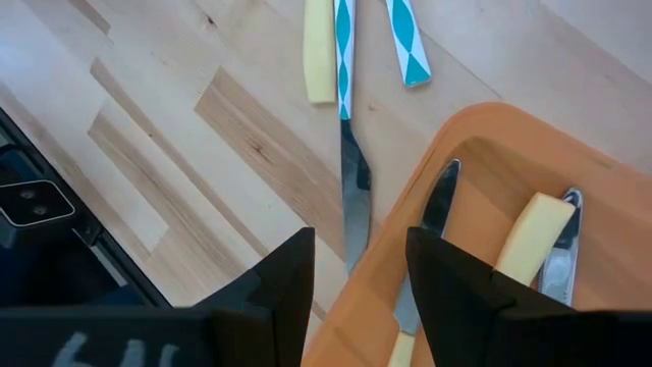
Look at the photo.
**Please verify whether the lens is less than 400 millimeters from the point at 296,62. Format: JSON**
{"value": true}

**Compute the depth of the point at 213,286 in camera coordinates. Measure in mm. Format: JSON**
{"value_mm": 259}

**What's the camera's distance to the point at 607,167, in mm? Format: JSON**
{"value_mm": 162}

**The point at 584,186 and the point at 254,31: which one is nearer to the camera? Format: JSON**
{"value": "point at 584,186"}

